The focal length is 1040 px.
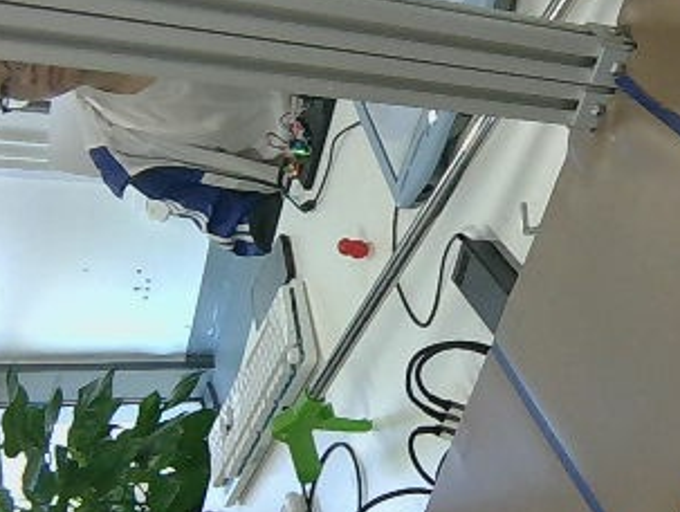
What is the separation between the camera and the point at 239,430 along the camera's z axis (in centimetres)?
154.9

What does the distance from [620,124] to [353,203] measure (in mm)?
616

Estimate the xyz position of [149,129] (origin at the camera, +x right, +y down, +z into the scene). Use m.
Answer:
(-0.304, -0.204, 1.726)

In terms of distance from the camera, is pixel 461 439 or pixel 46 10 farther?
pixel 461 439

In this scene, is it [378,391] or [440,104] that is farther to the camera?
[378,391]

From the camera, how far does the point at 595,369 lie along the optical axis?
686mm

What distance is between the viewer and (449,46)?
61.1 centimetres

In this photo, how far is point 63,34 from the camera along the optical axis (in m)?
0.540

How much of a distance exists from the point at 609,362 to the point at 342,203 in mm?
657

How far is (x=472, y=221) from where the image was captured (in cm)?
98.4

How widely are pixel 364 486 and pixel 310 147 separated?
0.444m

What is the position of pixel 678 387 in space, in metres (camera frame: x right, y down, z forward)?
(0.203, 0.079, 0.609)

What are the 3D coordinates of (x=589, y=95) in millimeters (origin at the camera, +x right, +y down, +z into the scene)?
(159, -103, 657)

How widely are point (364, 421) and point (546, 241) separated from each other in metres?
0.508

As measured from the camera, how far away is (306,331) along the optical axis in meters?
1.362

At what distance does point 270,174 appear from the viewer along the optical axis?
5.932 ft

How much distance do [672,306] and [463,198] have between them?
40.1 cm

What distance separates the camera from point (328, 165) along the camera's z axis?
4.386 feet

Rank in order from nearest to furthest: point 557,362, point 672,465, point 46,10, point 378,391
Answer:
point 46,10 < point 672,465 < point 557,362 < point 378,391

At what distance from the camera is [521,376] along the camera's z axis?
30.40 inches

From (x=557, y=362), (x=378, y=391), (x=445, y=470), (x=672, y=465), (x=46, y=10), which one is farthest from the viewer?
(x=378, y=391)

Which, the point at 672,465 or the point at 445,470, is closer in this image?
the point at 672,465

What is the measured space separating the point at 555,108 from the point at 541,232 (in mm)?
118
